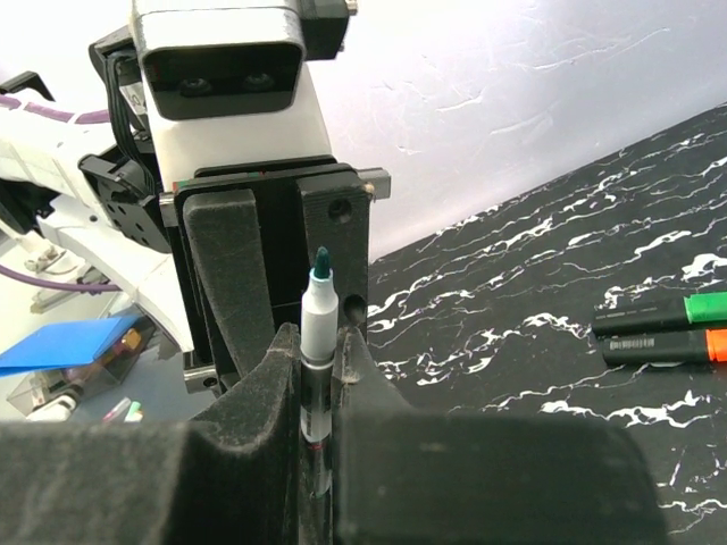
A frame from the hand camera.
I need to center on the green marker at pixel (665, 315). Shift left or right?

right

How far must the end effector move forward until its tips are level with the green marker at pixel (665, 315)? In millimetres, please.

approx. 150mm

